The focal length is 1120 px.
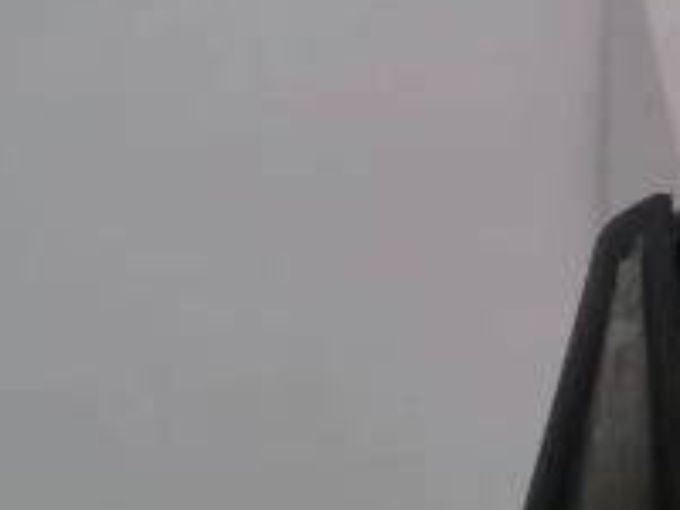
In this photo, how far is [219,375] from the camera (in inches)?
26.95

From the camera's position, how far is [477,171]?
22.97 inches

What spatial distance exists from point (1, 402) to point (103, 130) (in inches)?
8.16

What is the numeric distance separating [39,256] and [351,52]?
213 mm

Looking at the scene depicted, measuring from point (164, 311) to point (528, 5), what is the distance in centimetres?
27.3

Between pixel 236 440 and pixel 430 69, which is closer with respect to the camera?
pixel 430 69

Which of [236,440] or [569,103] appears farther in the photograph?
[236,440]

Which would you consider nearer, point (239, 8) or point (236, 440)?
point (239, 8)

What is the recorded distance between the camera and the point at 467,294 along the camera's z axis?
0.630 meters

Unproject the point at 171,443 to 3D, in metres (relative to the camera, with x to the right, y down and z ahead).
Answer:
(-0.101, 0.118, 0.723)

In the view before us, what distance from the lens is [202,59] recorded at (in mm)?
565

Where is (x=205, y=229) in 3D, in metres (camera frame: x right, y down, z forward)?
(-0.069, -0.013, 0.624)

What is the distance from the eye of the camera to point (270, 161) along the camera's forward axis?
0.595m

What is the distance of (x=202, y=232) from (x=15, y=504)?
25.9 centimetres

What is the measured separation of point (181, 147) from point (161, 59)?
0.049m

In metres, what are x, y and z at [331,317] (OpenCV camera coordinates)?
(-0.003, 0.036, 0.650)

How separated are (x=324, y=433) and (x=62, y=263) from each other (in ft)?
0.605

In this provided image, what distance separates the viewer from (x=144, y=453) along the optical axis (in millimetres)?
729

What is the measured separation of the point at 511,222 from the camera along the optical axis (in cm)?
60.0

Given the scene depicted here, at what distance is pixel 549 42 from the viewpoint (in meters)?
0.537

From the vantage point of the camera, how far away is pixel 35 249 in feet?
2.106
